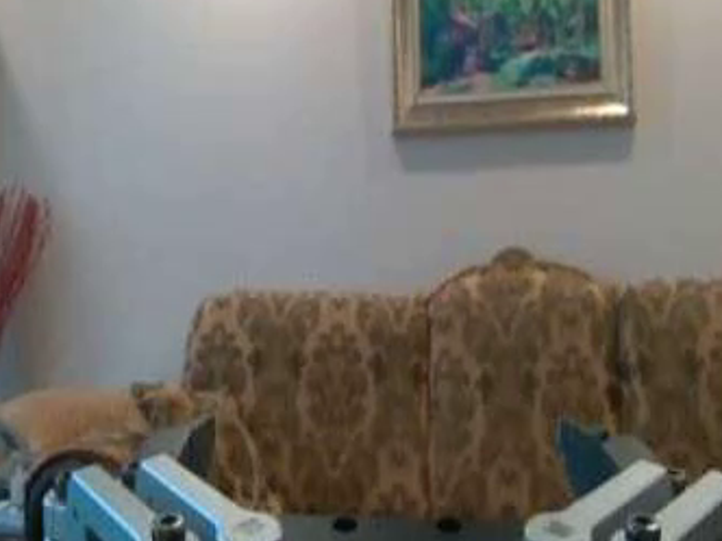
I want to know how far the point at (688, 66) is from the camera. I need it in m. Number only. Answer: 2.259
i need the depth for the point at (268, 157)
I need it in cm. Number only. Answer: 244.1
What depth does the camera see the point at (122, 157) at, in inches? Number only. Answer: 99.1
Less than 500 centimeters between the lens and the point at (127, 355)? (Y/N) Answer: Y
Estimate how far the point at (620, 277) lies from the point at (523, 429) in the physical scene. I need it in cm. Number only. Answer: 57.3
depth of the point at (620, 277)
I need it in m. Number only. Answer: 2.247
